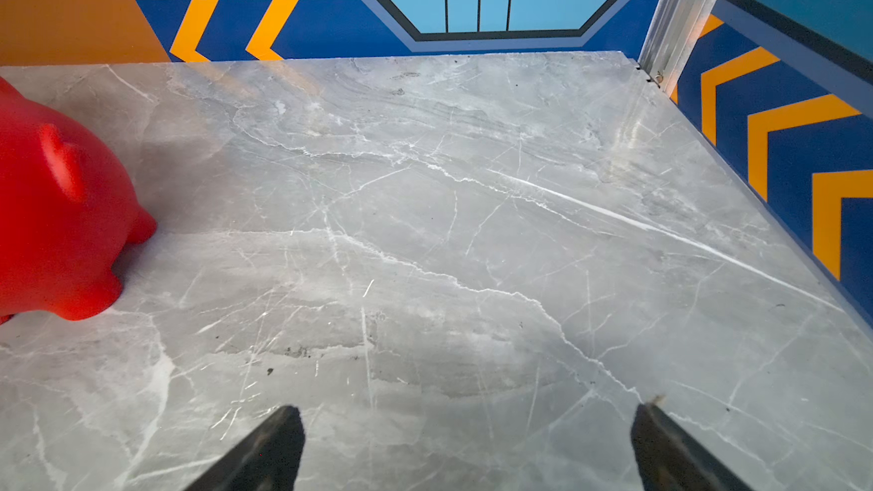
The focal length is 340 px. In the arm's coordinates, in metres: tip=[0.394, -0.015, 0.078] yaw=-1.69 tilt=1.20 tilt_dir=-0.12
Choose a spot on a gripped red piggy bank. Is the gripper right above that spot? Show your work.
Gripped red piggy bank: at (71, 213)
Where the gripper would land: (467, 470)
Offset right in the picture ≈ -0.189 m
Offset up in the picture ≈ 0.084 m
Picture right, in the arm's axes = (cos(yaw), sin(yaw)) = (cos(-1.69), sin(-1.69)) = (-0.119, -0.993)
Picture up, in the arm's axes = (-sin(yaw), cos(yaw)) = (0.993, -0.119)
Move = offset right × picture right + offset up × picture up = -0.189 × (-0.119, -0.993) + 0.084 × (0.993, -0.119) = (0.106, 0.178) m
New position = tip + move = (0.394, -0.015) + (0.106, 0.178) = (0.500, 0.163) m
Length of the move = √(0.106² + 0.178²) = 0.207 m
Lined up (within 0.02 m)? 0.207 ≥ 0.02, so no
